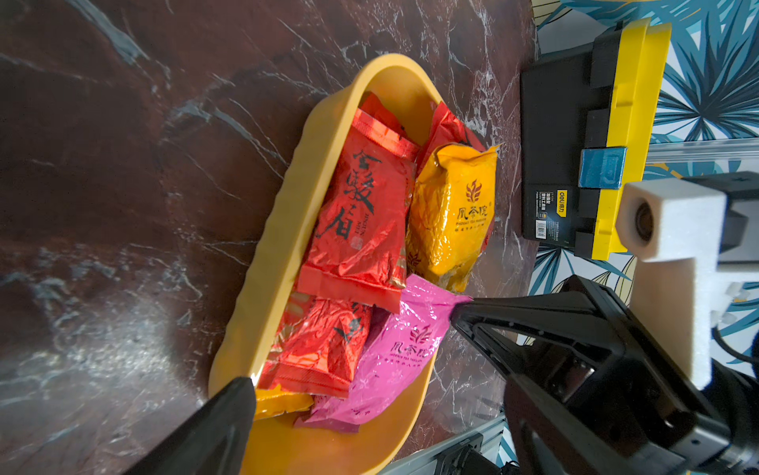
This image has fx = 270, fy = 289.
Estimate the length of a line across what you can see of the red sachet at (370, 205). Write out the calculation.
Physical span ≈ 9.8 cm
Edge pixels: (347, 300), (390, 129)
Span in pixels = √((390 − 347)² + (300 − 129)²) = 176 px
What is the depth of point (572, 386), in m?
0.146
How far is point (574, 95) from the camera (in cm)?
42.5
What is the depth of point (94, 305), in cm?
12.0
